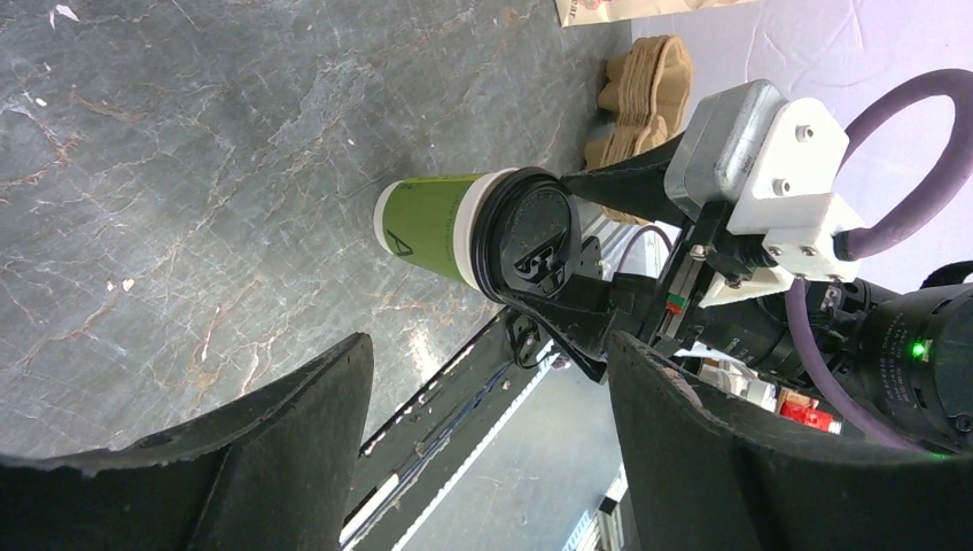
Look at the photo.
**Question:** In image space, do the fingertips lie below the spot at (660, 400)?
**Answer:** no

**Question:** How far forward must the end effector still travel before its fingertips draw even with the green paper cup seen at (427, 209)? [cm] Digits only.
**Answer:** 16.6

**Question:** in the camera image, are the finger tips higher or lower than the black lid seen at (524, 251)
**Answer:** lower

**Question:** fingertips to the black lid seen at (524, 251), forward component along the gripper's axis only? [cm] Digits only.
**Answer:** 12.8

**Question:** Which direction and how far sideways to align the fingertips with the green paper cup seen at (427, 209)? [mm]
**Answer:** 42 to the left

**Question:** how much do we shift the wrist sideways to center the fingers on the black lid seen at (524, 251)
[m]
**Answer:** 0.022 to the right

